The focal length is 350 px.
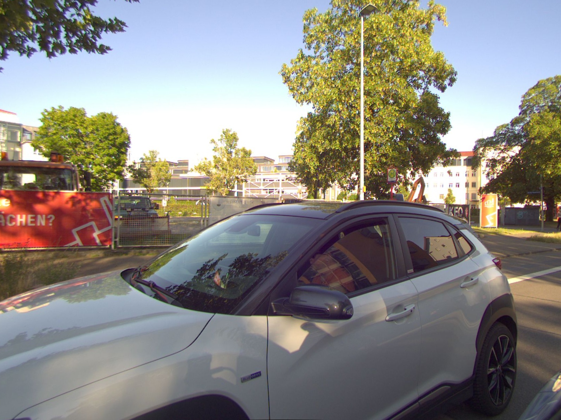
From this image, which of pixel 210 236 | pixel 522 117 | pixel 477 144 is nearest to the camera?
pixel 210 236

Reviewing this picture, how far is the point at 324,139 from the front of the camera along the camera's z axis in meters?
16.6

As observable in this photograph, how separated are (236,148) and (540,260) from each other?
25.2 meters

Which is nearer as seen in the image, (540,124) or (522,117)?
(540,124)

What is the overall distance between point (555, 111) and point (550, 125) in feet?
11.8

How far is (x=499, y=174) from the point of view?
128 feet

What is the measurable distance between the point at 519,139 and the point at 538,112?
17701mm

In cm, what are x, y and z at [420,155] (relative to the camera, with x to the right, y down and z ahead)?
(753, -284, 1866)

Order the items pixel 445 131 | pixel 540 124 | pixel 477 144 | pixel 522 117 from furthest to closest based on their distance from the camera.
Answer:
pixel 477 144
pixel 522 117
pixel 540 124
pixel 445 131

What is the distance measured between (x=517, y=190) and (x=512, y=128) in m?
9.43

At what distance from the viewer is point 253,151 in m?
32.5

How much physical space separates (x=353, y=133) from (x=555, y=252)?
31.2ft

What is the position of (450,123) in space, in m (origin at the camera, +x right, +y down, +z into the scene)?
(7.41, -3.66, 15.09)

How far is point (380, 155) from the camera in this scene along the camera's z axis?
1844 cm

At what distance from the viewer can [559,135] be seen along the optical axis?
19920 millimetres

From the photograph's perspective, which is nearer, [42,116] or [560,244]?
[560,244]

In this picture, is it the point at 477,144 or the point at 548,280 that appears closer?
the point at 548,280

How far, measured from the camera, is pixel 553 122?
20531 millimetres

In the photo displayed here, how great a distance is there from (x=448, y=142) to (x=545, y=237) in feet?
26.4

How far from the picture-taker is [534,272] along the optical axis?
29.0 feet

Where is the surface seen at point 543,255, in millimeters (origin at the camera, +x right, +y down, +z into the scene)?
(9589, 1597, 12628)

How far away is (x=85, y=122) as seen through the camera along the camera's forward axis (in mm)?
26731

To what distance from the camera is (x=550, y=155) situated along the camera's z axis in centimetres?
2197
